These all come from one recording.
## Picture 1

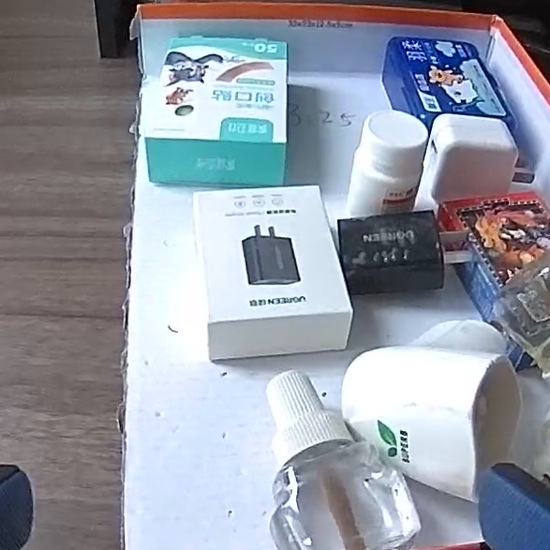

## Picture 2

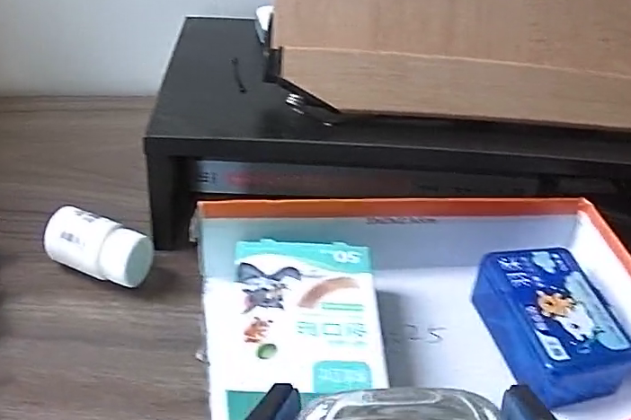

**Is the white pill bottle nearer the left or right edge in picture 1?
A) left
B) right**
B) right

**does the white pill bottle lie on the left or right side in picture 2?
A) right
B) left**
B) left

